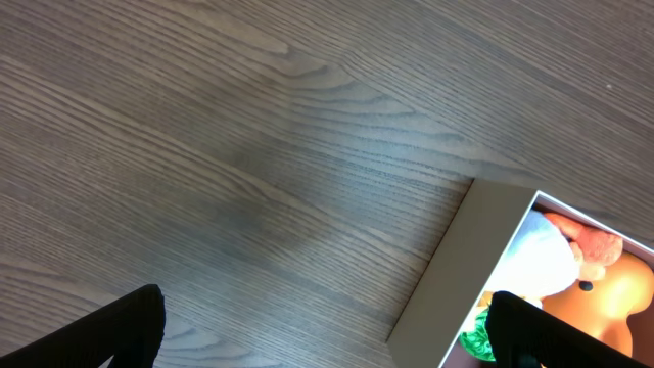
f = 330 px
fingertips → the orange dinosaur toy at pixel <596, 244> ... 0.263 m
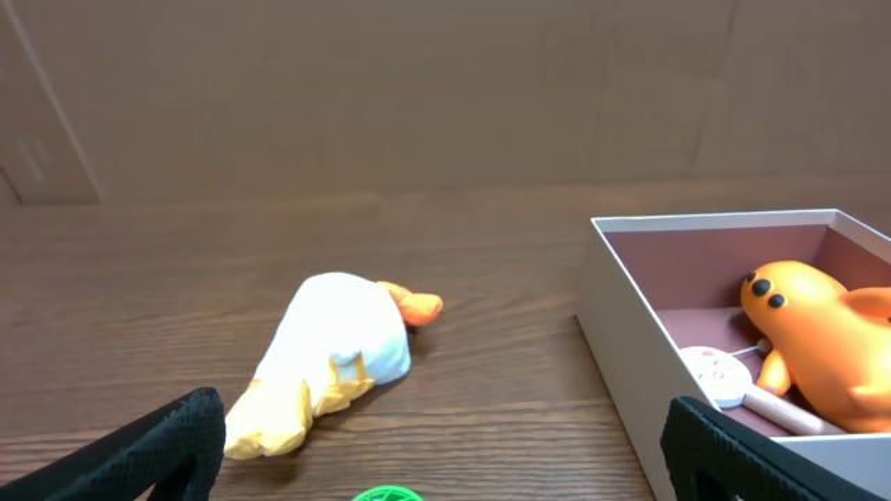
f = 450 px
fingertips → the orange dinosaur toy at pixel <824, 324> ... 0.303 m
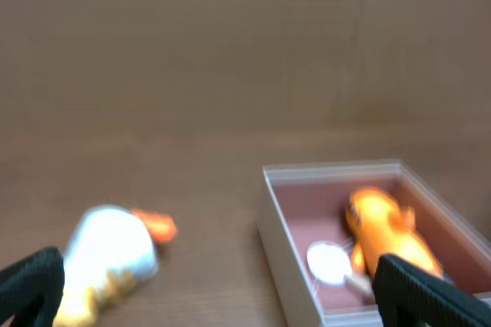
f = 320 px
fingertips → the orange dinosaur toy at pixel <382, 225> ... 0.339 m
